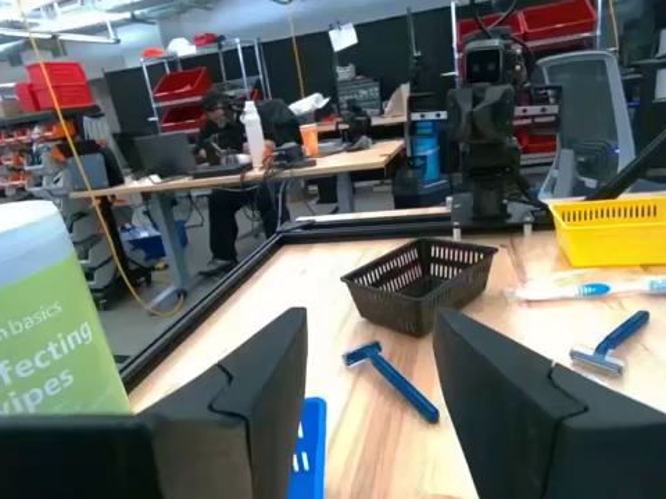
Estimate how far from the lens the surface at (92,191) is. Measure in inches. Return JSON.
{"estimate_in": 104.3}

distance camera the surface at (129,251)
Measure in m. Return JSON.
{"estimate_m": 3.405}

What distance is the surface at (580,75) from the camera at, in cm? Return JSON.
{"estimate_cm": 172.7}

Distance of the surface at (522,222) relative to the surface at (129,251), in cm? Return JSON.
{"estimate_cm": 327.5}

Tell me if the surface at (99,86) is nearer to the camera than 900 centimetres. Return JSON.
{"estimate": true}

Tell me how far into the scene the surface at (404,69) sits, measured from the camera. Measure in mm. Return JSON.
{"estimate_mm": 4720}

